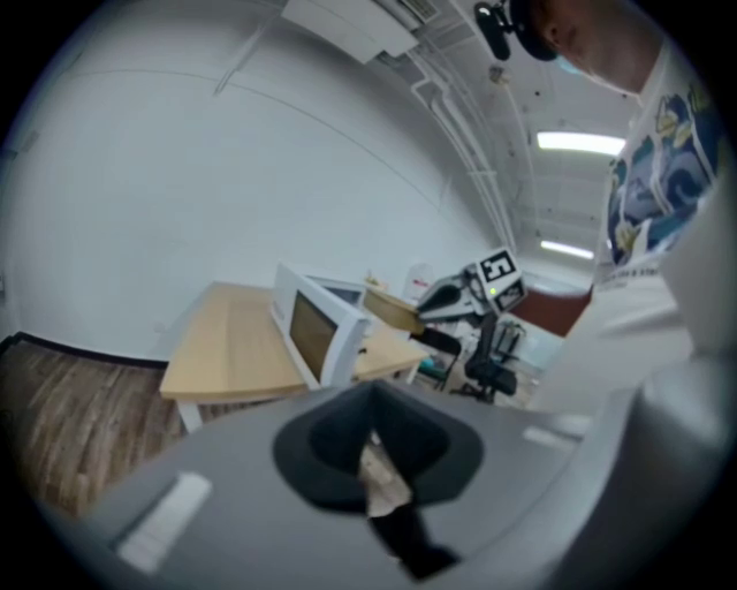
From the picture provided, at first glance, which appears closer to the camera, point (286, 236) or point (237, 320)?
point (237, 320)

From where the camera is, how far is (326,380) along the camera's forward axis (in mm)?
294

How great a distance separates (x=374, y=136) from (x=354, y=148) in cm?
31.3

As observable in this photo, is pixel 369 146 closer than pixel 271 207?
No

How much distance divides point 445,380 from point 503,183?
388.2cm

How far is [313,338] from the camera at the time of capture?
0.40 m

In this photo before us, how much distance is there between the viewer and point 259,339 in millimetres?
536

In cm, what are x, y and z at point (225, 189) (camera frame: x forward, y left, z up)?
(82.4, 92.7, 67.5)

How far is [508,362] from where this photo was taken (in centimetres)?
183.1

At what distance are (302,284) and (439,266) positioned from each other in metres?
2.54

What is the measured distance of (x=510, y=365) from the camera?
5.925ft

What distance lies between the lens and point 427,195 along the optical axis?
203.1cm

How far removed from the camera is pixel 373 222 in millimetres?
1628

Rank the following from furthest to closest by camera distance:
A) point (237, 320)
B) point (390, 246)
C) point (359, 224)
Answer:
point (390, 246)
point (359, 224)
point (237, 320)

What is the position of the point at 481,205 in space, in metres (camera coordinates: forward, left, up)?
(3.254, -2.519, 1.993)

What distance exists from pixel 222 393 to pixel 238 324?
35.4 cm

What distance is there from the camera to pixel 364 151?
1334 millimetres

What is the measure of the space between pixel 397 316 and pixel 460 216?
3.18 meters

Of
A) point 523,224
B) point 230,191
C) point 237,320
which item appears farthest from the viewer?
point 523,224

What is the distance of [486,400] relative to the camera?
1538mm

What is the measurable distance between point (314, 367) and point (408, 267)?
193.4cm

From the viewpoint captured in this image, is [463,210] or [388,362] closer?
[388,362]

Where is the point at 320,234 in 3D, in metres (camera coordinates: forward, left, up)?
(1.337, 0.395, 0.486)
